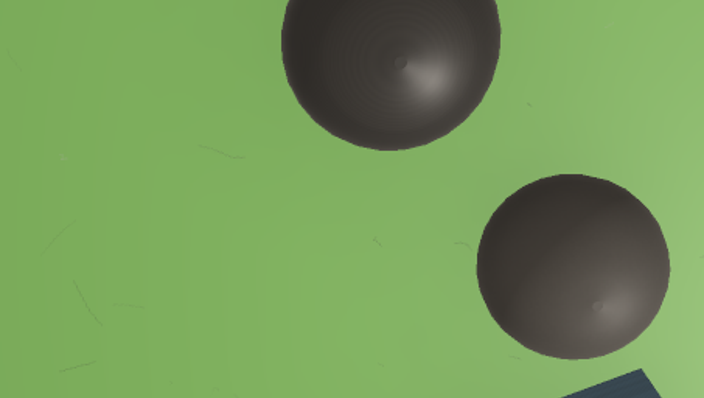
What distance separates the ball at 390,39 from the camera in centimetres? -> 17.1 cm
What distance separates the surface at 296,36 from the camera in centimetres? -> 18.1 cm
What distance separates the surface at 106,324 from the camera in centimetres? -> 23.2 cm
What distance separates the surface at 407,349 from the camera in centimetres? -> 23.9 cm
